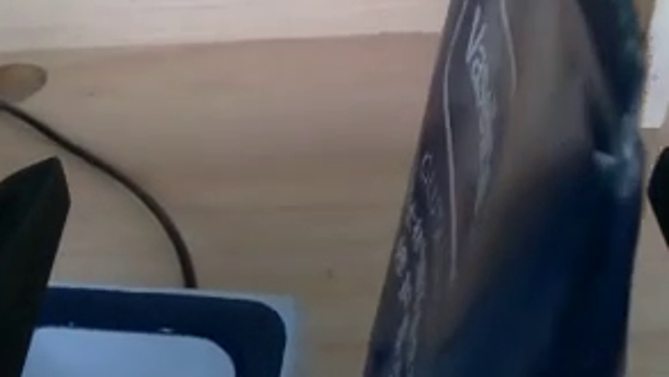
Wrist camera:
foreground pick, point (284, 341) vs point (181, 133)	Point (284, 341)
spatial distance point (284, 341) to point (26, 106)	27.6 cm
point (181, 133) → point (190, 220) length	6.6 cm
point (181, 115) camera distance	38.6 cm
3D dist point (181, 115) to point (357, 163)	10.0 cm
